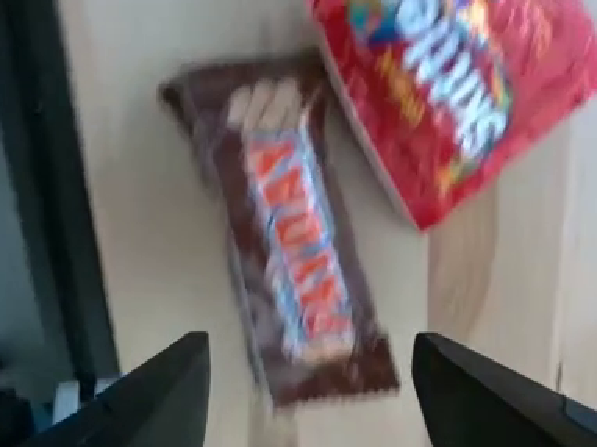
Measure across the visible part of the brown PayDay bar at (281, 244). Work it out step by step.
Actual size ≈ 9.4 cm
Edge pixels: (238, 61), (317, 397)
Apparent size = sqrt((317 - 238)^2 + (397 - 61)^2) = 345 px
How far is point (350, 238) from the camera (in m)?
0.138
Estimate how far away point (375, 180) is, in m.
0.149
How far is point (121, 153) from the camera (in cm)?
14.1
